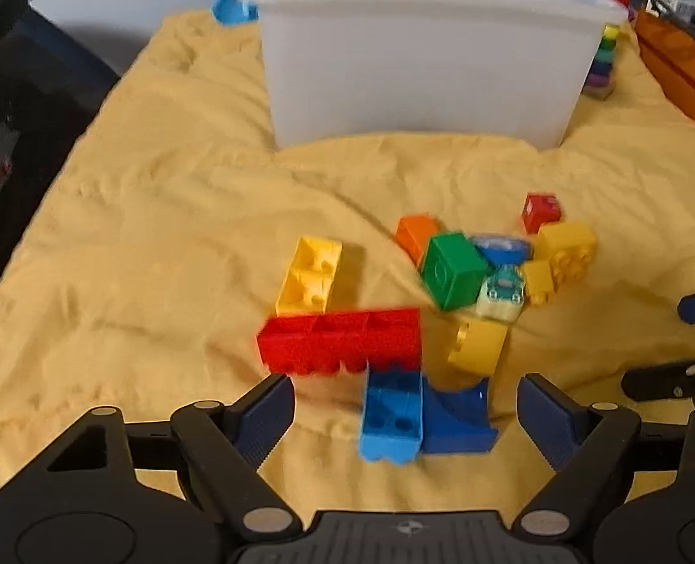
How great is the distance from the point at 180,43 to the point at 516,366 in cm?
46.0

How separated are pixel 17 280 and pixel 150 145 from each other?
0.149m

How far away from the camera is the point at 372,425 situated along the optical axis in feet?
0.583

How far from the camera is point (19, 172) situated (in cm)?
60.7

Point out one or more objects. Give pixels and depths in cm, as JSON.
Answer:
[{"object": "long red brick", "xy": [343, 345], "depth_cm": 19.7}, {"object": "yellow brick", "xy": [311, 273], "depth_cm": 23.5}, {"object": "orange block", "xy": [417, 232], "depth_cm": 26.4}, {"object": "small red cube", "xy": [542, 213], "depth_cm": 27.3}, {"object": "green cube", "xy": [453, 270], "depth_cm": 22.6}, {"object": "white plastic bin", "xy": [425, 62], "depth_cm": 28.3}]

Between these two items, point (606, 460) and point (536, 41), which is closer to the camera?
point (606, 460)

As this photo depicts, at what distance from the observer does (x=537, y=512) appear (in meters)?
0.058

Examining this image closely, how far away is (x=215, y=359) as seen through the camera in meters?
0.215

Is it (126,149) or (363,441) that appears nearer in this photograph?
(363,441)

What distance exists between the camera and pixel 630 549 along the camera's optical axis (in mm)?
47

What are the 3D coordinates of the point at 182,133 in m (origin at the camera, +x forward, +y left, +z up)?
(0.347, 0.135, 0.117)

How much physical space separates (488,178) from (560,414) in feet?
0.790

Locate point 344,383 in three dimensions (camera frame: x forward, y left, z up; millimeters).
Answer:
(213, 2, -47)

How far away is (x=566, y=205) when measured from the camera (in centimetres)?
29.9

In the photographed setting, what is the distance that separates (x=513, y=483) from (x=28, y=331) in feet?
0.876

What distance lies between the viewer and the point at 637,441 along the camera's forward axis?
0.261ft

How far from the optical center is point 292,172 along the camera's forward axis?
30.5 centimetres

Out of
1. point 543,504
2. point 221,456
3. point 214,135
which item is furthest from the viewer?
point 214,135
